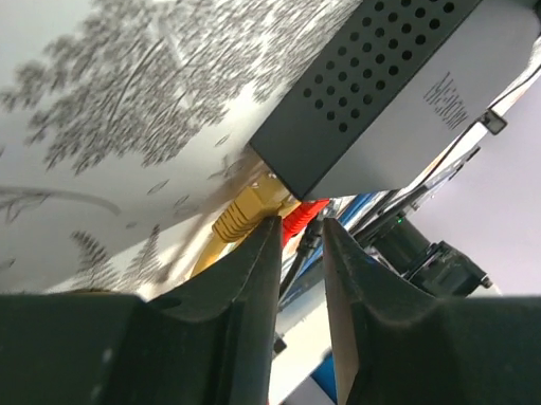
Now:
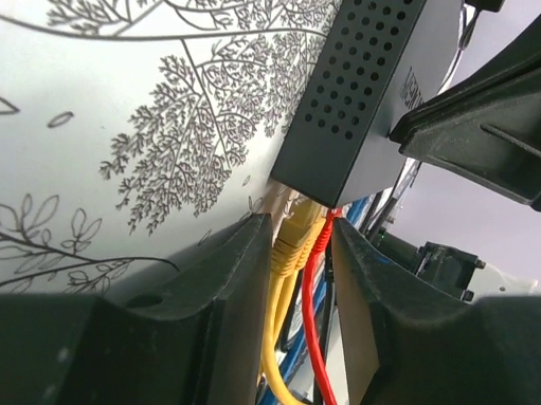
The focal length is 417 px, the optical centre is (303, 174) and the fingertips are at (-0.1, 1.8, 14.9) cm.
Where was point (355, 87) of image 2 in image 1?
[368, 75]
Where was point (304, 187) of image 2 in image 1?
[277, 167]
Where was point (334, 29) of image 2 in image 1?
[367, 0]
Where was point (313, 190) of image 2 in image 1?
[286, 173]
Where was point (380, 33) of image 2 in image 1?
[418, 21]
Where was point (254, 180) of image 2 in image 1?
[232, 142]
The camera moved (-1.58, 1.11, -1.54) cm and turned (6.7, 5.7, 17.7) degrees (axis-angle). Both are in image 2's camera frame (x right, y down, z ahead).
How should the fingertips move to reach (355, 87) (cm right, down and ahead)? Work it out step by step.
Same point in image 1: (368, 75)
Lens distortion: small
Corrected for the turn = (368, 75) rotated by (-6.7, -5.7, -17.7) degrees = (301, 117)
Shift in x = 301 - 355 = -54 px
Pixels from centre = 301 - 303 = -2 px
Depth = (focal length · move right - pixels from centre · move ahead) / shift = (417 · (-1.58) - (-2) · (-1.54)) / (-54) = (-658.86 - 3.08) / (-54) = -661.94 / (-54) = 12.3 cm
Right of the camera = (x - centre x) · depth / focal length = (355 - 303) · 12.3 / 417 = 1.5 cm
Down from the camera = (y - centre y) · depth / focal length = (87 - 174) · 12.3 / 417 = -2.6 cm
From the fingertips = (right, down, depth) - fingertips = (1.5, -2.6, 12.3) - (-0.1, 1.8, 14.9) = (1.6, -4.4, -2.6) cm
Would the fingertips close on that exact spot? no
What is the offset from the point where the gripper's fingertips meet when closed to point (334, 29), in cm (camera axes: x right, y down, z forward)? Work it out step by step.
Same point in image 1: (367, 0)
Lens distortion: small
Corrected for the turn = (367, 0) rotated by (-6.7, -5.7, -17.7) degrees = (278, 50)
Shift in x = 278 - 334 = -56 px
Pixels from centre = 278 - 303 = -25 px
Depth = (focal length · move right - pixels from centre · move ahead) / shift = (417 · (-1.58) - (-25) · (-1.54)) / (-56) = (-658.86 - 38.5) / (-56) = -697.36 / (-56) = 12.5 cm
Right of the camera = (x - centre x) · depth / focal length = (334 - 303) · 12.5 / 417 = 0.9 cm
Down from the camera = (y - centre y) · depth / focal length = (29 - 174) · 12.5 / 417 = -4.3 cm
From the fingertips = (right, down, depth) - fingertips = (0.9, -4.3, 12.5) - (-0.1, 1.8, 14.9) = (1.0, -6.1, -2.4) cm
Would the fingertips close on that exact spot? no
